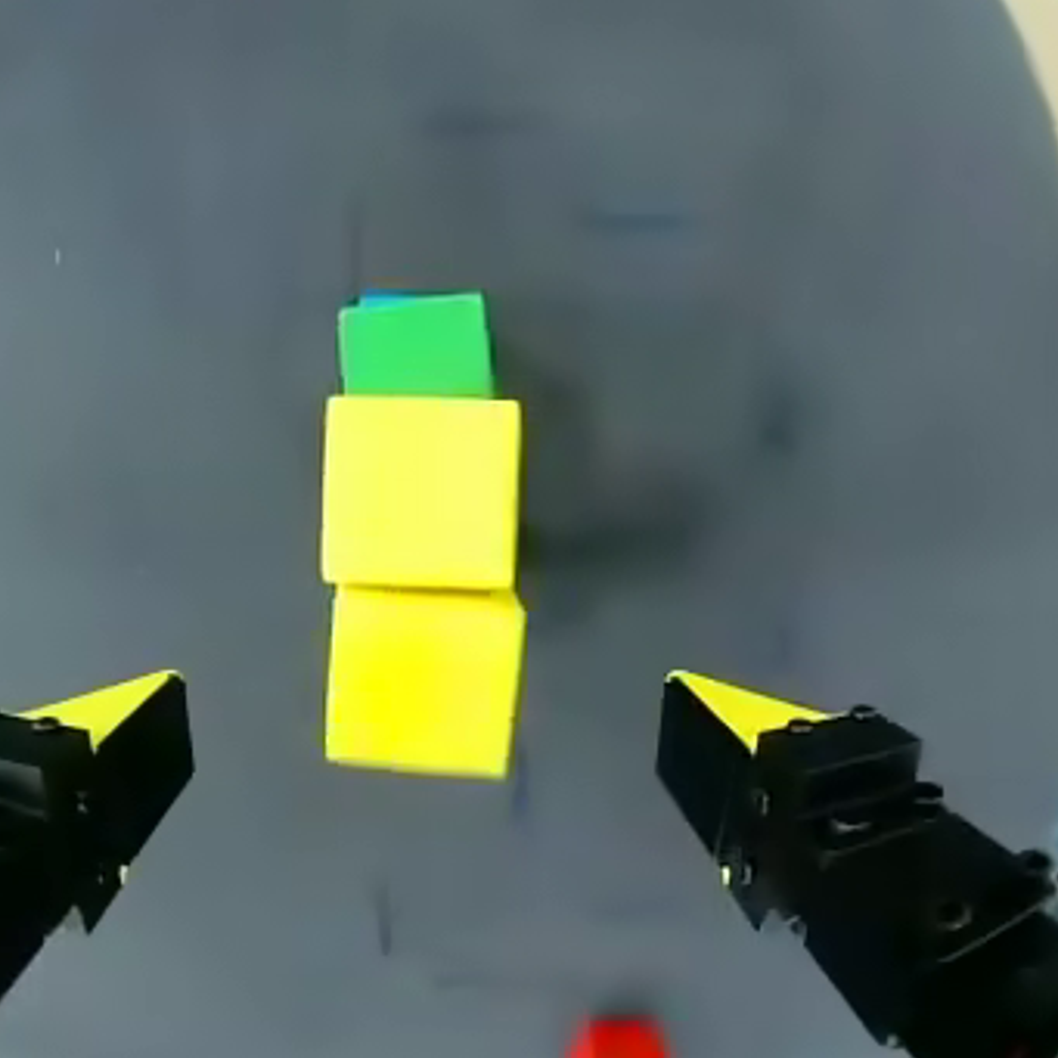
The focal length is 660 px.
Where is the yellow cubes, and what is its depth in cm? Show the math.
Location: (420, 581)
Edges: (325, 490), (521, 497)
Size in the image = √((521 − 325)² + (497 − 490)²) = 196 px
Real size ≈ 3.1 cm
Distance = focal length × real size / size in the image = 660 × 3.1 / 196 = 10.4 cm
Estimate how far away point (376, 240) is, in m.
0.195
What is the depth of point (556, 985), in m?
0.181
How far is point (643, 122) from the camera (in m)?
0.195
